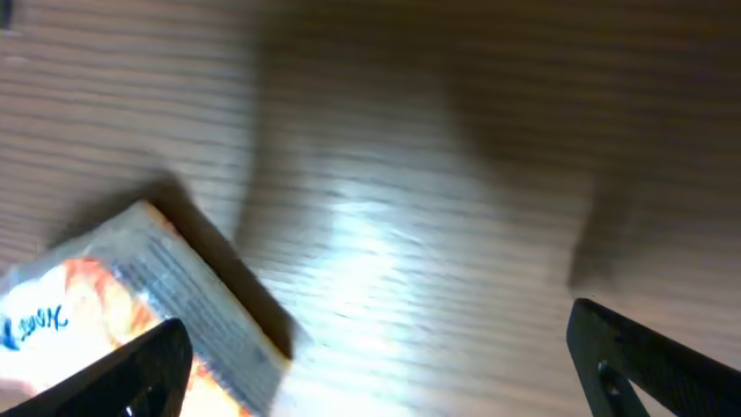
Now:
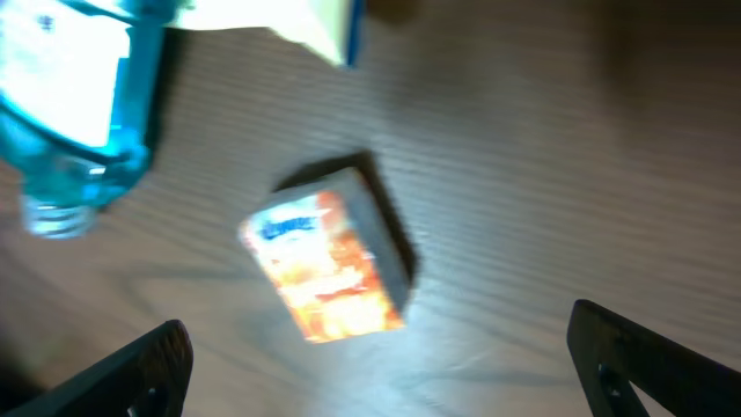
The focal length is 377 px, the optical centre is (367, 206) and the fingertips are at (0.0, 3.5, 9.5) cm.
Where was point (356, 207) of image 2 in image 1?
[147, 269]
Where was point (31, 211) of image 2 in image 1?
out of view
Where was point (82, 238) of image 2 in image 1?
out of view
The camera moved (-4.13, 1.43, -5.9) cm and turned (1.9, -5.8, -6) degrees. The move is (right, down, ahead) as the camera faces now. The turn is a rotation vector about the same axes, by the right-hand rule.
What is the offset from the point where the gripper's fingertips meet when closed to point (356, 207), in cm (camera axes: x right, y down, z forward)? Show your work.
In image 1: (147, 269)
Lens distortion: small
Corrected for the turn = (147, 269) rotated by (-1.9, 5.8, 6) degrees = (189, 258)
Shift in x = 189 - 356 = -167 px
Pixels from centre = 189 - 367 = -178 px
Depth = (focal length * move right - pixels from centre * move ahead) / shift = (377 * (-4.13) - (-178) * (-5.9)) / (-167) = (-1557.01 - 1050.2) / (-167) = -2607.21 / (-167) = 15.6 cm
Right of the camera = (x - centre x) * depth / focal length = (356 - 367) * 15.6 / 377 = -0.5 cm
Down from the camera = (y - centre y) * depth / focal length = (207 - 206) * 15.6 / 377 = 0.0 cm
From the fingertips = (right, down, depth) - fingertips = (-0.5, 0.0, 15.6) - (0.0, 3.5, 9.5) = (-0.5, -3.5, 6.1) cm
Would the fingertips close on that exact spot? no
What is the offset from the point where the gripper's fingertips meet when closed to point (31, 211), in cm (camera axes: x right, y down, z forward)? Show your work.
In image 1: out of view, so can't triangulate
Depth ≈ 19.1 cm
Right of the camera ≈ -17.2 cm
Down from the camera ≈ 0.2 cm
From the fingertips = (right, down, depth) - fingertips = (-17.2, 0.2, 19.1) - (0.0, 3.5, 9.5) = (-17.2, -3.3, 9.6) cm
Would the fingertips close on that exact spot? no
